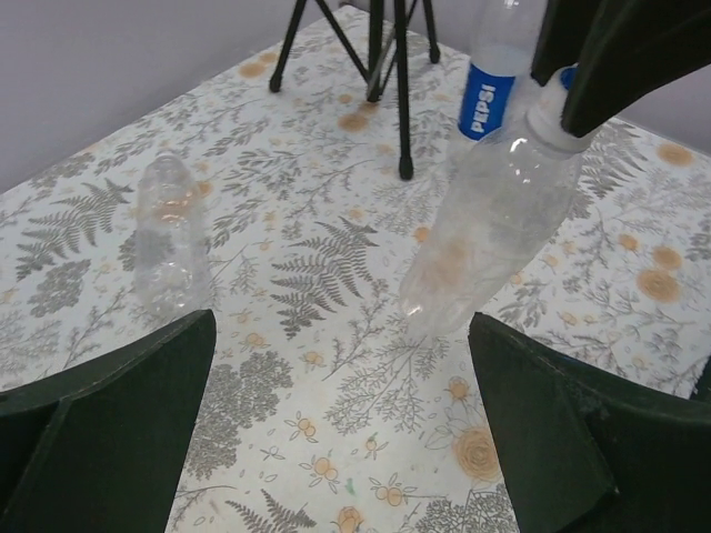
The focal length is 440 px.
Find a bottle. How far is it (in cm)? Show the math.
Pixel: (171, 244)
Opposite edges: (137, 234), (203, 234)
Apparent span = 203 - 137 = 66 px
True span ~ 7.5 cm
Depth = focal length * true span / apparent span = 440 * 7.5 / 66 = 50.0 cm
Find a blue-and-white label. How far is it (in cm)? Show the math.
Pixel: (487, 91)
Opposite edges: (472, 139), (491, 75)
Apparent span = sqrt((491 - 472)**2 + (139 - 75)**2) = 67 px
True span ~ 7.0 cm
Depth = focal length * true span / apparent span = 440 * 7.0 / 67 = 46.0 cm
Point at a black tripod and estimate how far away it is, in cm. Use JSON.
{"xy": [376, 50], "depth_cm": 54.0}
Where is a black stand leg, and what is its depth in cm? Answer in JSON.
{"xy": [274, 83], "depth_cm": 62.2}
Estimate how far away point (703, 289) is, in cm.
43.3
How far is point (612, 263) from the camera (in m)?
0.453
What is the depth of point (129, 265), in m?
0.462
